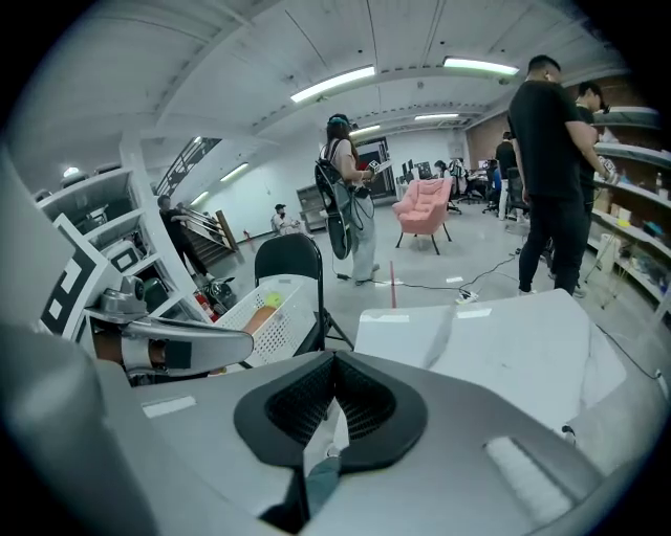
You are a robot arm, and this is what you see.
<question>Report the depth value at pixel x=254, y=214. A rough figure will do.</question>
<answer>I'd estimate 15ft.</answer>
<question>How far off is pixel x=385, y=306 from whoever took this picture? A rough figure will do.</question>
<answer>Looks like 4ft.</answer>
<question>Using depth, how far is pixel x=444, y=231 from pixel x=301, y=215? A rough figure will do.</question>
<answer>Approximately 12ft.</answer>
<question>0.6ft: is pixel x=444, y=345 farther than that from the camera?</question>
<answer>Yes</answer>
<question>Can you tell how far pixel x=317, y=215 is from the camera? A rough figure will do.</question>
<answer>The camera is 14ft from pixel x=317, y=215.</answer>
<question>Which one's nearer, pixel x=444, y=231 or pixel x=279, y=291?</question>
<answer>The nearer one is pixel x=279, y=291.</answer>
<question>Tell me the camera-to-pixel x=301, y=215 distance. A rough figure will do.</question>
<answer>About 14ft.</answer>
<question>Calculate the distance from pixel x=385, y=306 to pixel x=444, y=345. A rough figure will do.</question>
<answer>Around 3ft.</answer>
